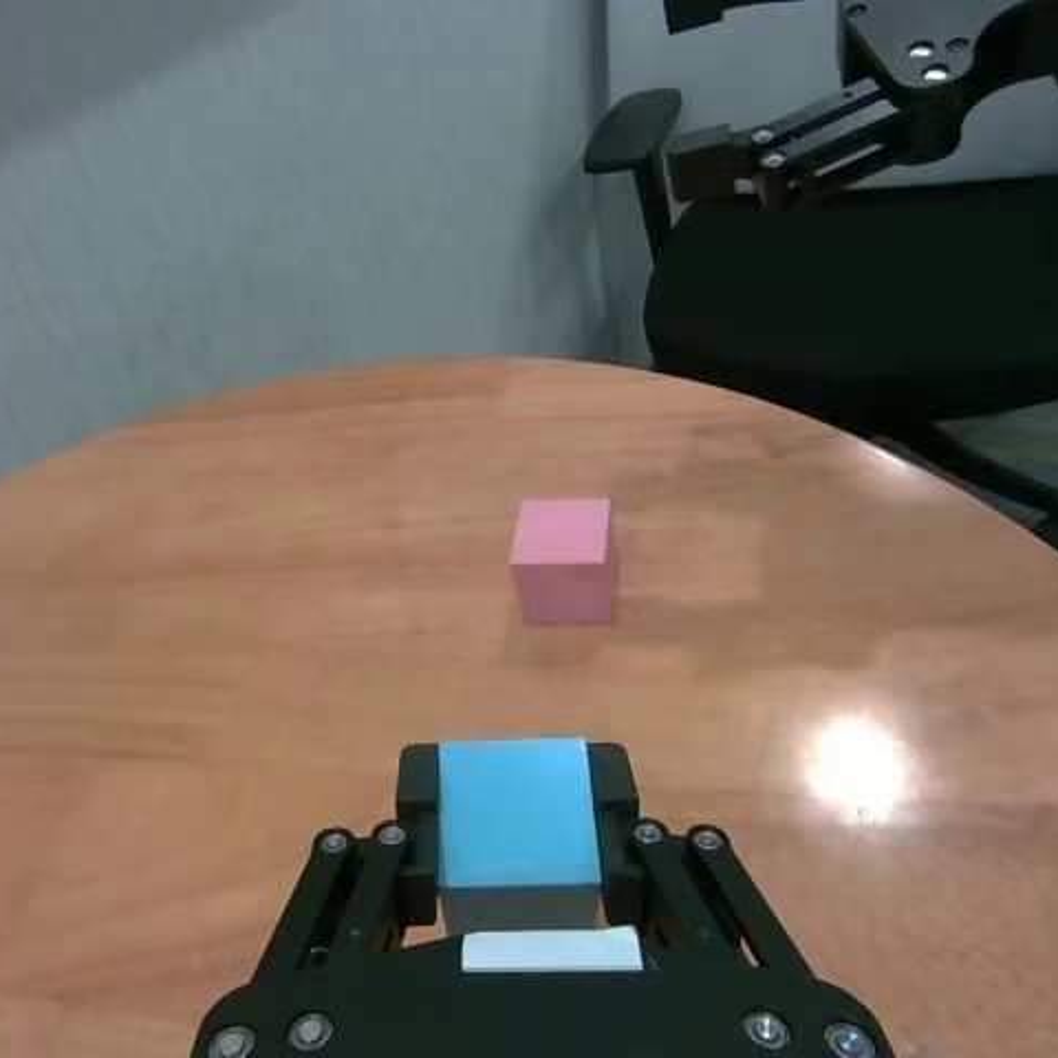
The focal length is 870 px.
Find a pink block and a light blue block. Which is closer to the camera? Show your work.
Pink block: at (565, 552), depth ≈ 27.4 cm
Light blue block: at (521, 869), depth ≈ 14.7 cm
Compare the depths: 14.7 < 27.4
Closer: light blue block
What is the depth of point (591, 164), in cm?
100.1
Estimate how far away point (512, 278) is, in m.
1.055
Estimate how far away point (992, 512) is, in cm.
28.6
